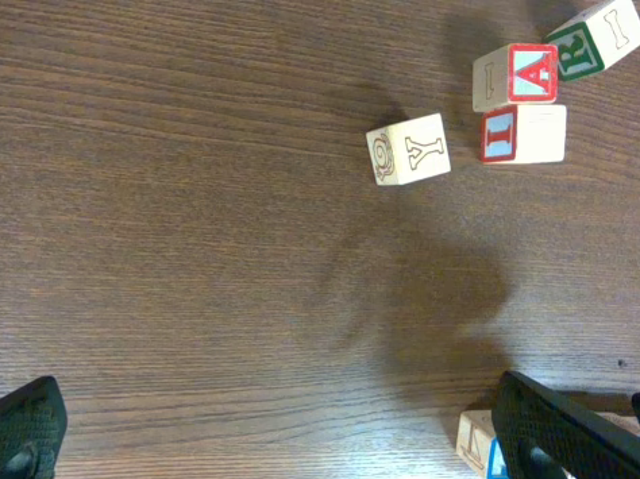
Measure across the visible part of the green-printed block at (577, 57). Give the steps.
Physical span ≈ 2.9 cm
Endpoints: (566, 28), (584, 76)
Span in pixels = √((584 - 566)² + (76 - 28)²) = 51 px
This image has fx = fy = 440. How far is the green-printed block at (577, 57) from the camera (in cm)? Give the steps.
Depth = focal length × physical span / span in pixels = 440 × 2.9 / 51 = 25.0 cm
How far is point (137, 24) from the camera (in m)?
0.218
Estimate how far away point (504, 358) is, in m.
0.282
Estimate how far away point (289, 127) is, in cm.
23.8
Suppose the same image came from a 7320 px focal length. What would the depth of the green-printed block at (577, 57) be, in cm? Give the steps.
Depth = focal length × physical span / span in pixels = 7320 × 2.9 / 51 = 416.2 cm
